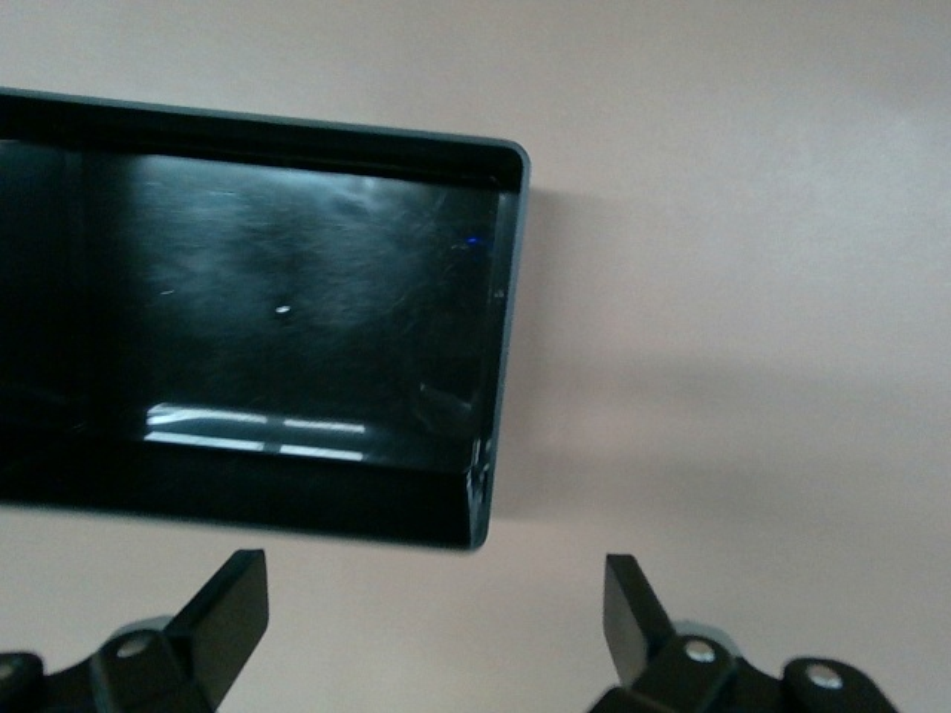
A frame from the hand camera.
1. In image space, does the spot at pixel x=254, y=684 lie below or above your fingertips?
Below.
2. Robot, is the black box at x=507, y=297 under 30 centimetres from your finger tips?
Yep.
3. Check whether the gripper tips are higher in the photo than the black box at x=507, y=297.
Nope.
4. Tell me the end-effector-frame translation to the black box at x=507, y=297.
Right 2.9 centimetres; up 7.5 centimetres; forward 18.1 centimetres.
